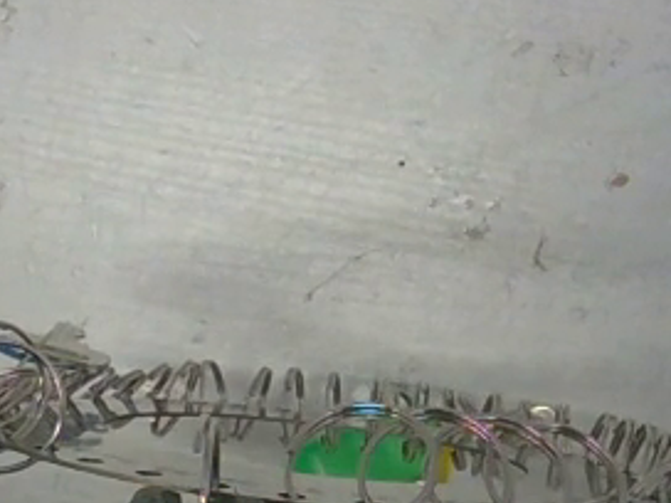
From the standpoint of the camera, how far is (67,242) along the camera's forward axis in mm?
331

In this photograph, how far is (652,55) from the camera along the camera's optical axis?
30.8 cm

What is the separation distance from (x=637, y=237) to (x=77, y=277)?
0.540ft

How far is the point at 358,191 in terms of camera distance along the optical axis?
0.318m

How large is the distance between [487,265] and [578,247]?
2.5 centimetres

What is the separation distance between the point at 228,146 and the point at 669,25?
12.6 centimetres

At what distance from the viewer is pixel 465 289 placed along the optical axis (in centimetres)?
31.2

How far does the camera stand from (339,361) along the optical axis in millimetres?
316

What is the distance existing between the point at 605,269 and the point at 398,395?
67 mm

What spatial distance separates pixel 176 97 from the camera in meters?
0.328

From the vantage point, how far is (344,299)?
0.317m

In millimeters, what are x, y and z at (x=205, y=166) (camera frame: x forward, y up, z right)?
(325, 25, -40)

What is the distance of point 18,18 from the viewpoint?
1.105 ft

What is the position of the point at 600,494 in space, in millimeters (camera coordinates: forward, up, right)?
(302, -68, 73)

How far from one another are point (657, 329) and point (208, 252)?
129mm

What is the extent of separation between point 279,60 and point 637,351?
0.432 feet

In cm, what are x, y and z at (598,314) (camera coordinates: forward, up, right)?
(30.6, -1.8, 7.2)

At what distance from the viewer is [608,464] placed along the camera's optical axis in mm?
303
